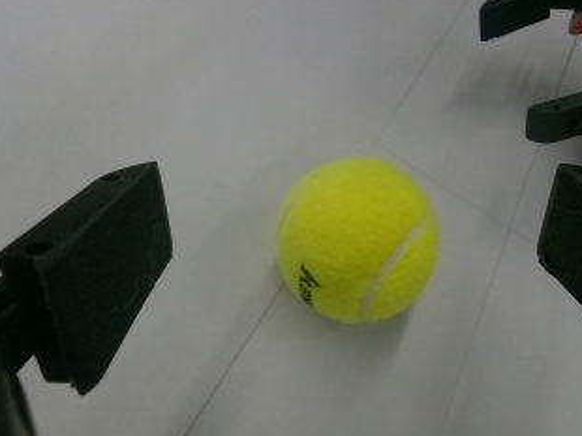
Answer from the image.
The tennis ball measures 61 mm across.
